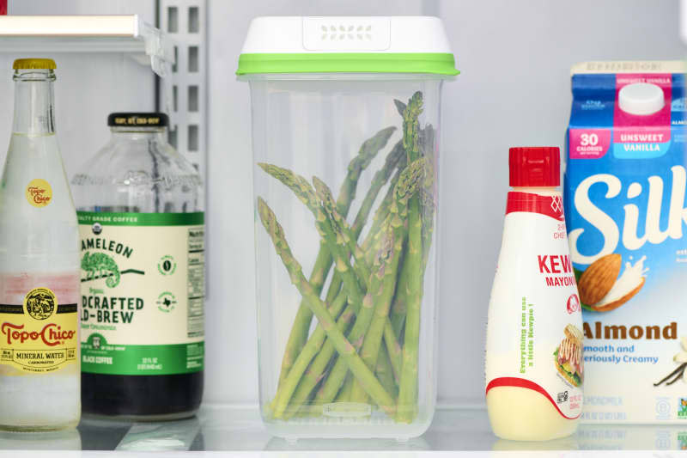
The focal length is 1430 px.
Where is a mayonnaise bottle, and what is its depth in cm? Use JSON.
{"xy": [535, 309], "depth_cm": 91.4}
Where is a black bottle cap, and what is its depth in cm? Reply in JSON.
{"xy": [137, 119], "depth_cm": 98.6}
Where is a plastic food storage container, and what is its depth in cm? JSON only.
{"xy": [347, 222], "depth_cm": 93.3}
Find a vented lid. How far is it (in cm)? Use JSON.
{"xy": [348, 45], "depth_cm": 90.9}
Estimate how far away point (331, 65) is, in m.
0.91
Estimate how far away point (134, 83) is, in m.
1.08
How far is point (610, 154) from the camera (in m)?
0.96
